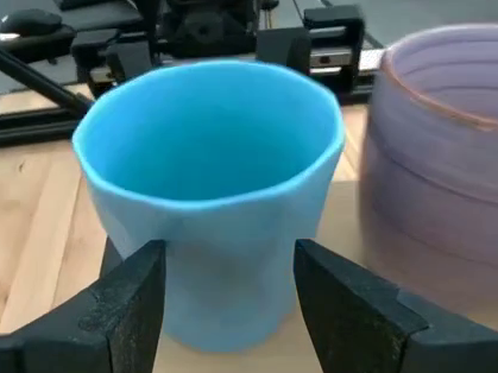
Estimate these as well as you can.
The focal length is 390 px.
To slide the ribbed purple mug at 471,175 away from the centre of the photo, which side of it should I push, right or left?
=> left
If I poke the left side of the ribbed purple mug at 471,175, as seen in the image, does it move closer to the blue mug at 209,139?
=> no
